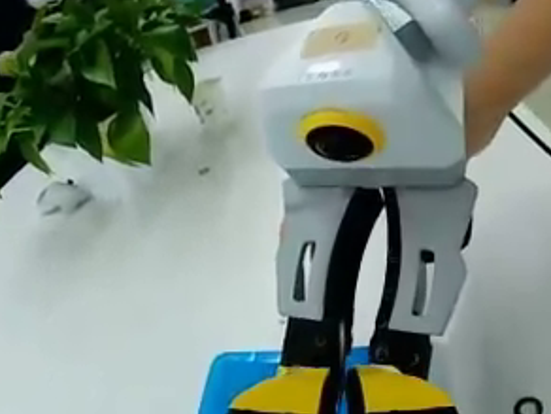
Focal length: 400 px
Point (514, 256) or point (300, 413): which one is nearer the camera? Point (300, 413).
Does point (408, 142) lie farther from the camera than point (216, 182)? No.
From the camera, how far is point (229, 140)? 0.653m.
